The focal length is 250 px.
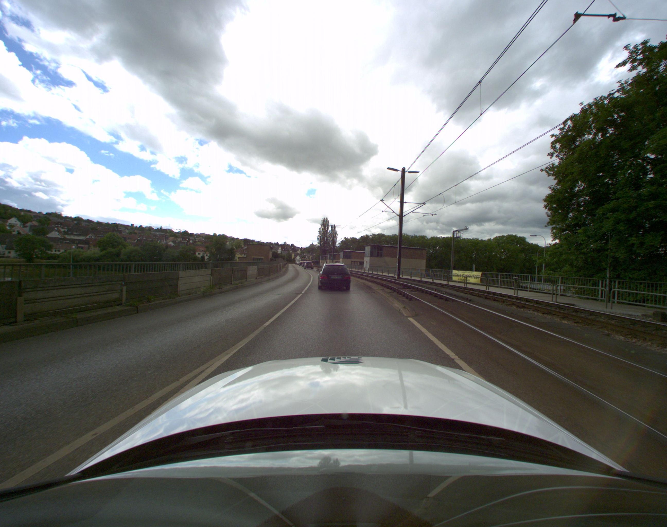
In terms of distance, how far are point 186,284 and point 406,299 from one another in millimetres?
8643

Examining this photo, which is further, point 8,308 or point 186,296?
point 186,296

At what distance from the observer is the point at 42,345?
455 cm

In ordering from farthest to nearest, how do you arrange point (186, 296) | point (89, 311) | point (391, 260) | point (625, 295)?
point (391, 260) > point (625, 295) > point (186, 296) > point (89, 311)

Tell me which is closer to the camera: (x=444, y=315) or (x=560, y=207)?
(x=444, y=315)

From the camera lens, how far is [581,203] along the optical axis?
47.2ft

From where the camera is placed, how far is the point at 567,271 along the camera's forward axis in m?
15.4

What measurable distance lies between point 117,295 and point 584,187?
22443 millimetres

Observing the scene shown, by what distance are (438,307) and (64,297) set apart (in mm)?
9927

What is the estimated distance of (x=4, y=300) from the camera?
501 centimetres

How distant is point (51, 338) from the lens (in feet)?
16.6

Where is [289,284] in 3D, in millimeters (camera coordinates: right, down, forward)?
(-3023, 1393, 15634)

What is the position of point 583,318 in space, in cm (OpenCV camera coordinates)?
(751, 170, 765)

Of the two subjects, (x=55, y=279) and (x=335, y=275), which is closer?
(x=55, y=279)

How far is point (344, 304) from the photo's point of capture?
29.5 ft

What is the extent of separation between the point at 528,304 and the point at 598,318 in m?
1.93

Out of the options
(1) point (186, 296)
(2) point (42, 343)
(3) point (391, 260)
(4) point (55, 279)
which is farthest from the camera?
(3) point (391, 260)

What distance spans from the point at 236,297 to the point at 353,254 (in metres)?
70.0

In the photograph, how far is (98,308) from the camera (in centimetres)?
662

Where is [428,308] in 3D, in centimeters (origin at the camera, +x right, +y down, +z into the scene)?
(284, 143, 782)

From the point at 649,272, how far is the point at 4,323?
881 inches

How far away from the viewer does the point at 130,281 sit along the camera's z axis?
24.9ft

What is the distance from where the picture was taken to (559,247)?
1452cm
